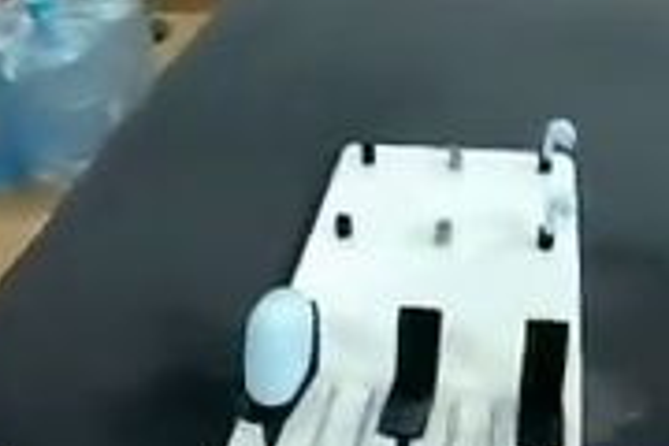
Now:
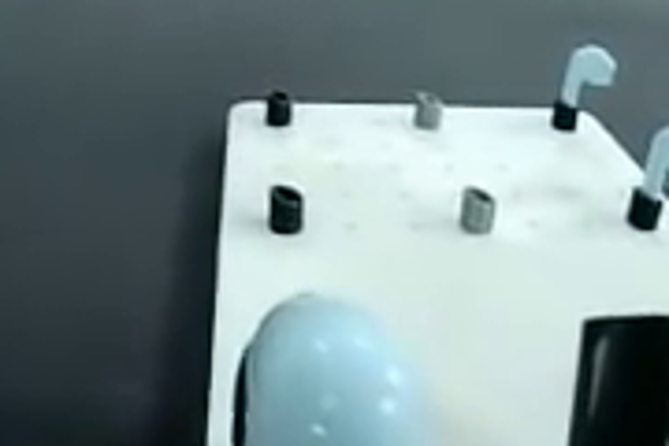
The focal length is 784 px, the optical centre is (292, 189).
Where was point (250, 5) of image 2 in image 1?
[393, 42]
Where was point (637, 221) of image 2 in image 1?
[541, 244]
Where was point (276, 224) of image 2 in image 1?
[338, 238]
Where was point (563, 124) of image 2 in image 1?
[542, 169]
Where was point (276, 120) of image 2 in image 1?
[367, 159]
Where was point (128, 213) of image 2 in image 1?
[271, 218]
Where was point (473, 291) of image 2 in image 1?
[419, 280]
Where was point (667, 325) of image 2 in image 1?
[433, 317]
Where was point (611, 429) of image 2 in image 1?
[403, 355]
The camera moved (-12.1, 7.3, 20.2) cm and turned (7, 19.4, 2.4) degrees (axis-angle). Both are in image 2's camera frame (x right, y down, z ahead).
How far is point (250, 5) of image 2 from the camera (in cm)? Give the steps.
In image 1: (393, 42)
Lens distortion: small
Without the rotation = (393, 42) rotated by (-7, -19.4, -2.4) degrees = (120, 140)
Disparity in y = 140 - 5 = 135 px
Pixels from centre = 140 - 189 = -49 px
Depth = (focal length × move down - pixels from centre × move ahead) / disparity = (784 × 7.3 - (-49) × 20.2) / 135 = (5723.2 - (-989.8)) / 135 = 6713 / 135 = 49.7 cm
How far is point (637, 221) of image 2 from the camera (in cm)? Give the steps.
In image 1: (541, 244)
Lens distortion: too large to triangulate
Depth ≈ 24.3 cm
